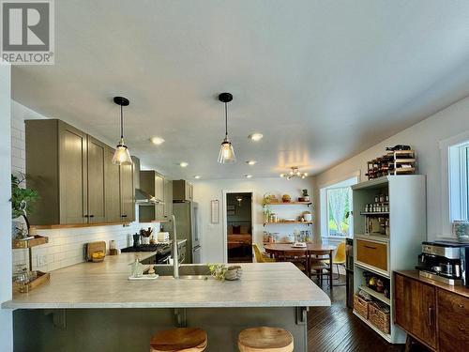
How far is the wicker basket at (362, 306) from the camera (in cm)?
397.3
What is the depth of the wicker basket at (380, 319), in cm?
345.9
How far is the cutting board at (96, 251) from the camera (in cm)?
369.8
